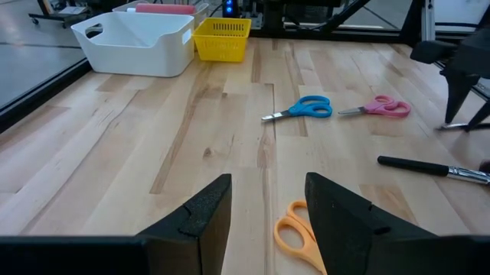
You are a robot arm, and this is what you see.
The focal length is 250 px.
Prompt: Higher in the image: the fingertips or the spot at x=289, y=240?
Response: the fingertips

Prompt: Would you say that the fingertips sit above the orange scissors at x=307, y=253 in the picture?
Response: yes

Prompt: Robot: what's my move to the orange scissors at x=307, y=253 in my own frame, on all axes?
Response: 0.038m to the right, 0.098m down, 0.059m forward

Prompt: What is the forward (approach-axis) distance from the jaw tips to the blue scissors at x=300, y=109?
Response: 0.274m

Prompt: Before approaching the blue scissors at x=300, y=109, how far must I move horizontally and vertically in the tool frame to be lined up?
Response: 0.070m to the right, 0.030m down

